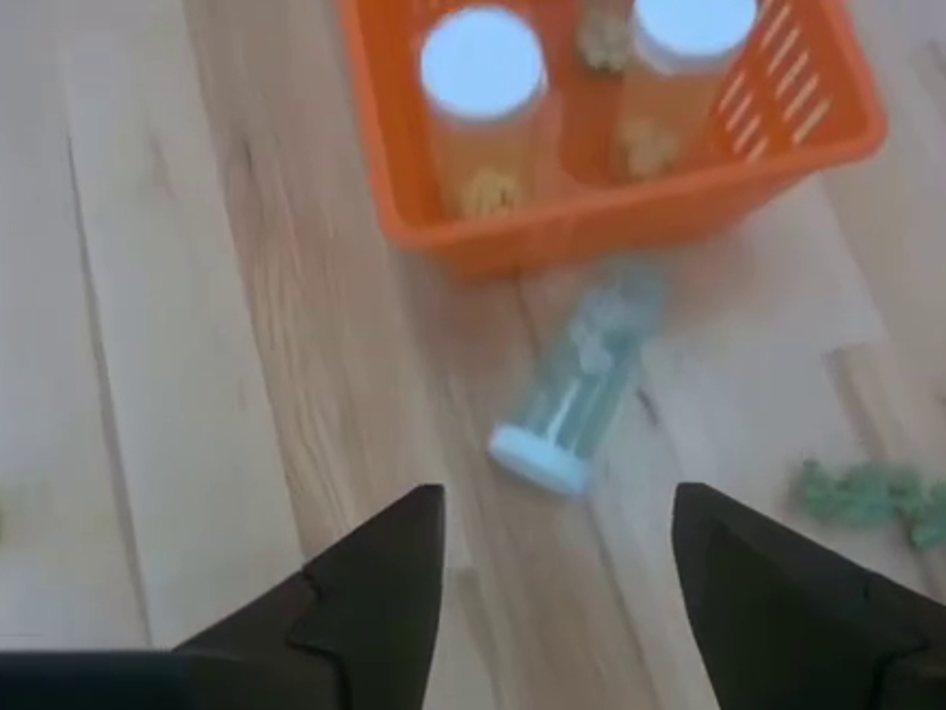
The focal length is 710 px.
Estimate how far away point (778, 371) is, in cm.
19.9
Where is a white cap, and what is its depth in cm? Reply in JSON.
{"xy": [483, 79], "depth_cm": 14.9}
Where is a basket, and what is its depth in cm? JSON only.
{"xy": [797, 113], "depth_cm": 17.5}
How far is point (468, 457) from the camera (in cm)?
19.5
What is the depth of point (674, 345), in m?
0.20
